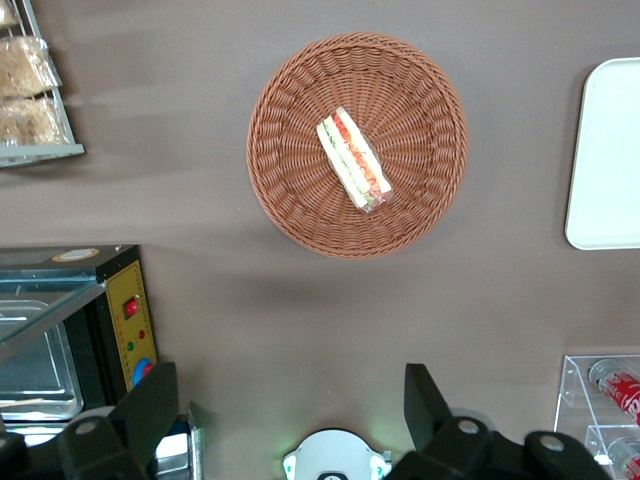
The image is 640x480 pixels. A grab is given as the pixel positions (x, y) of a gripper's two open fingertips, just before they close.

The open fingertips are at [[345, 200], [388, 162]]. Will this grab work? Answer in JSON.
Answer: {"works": true}

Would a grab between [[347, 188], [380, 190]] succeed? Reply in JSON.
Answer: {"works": false, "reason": "too_narrow"}

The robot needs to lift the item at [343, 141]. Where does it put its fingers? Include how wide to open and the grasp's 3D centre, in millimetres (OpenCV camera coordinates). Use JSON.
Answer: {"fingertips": [[332, 180], [380, 149]], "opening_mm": 72, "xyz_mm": [42, -101, 487]}

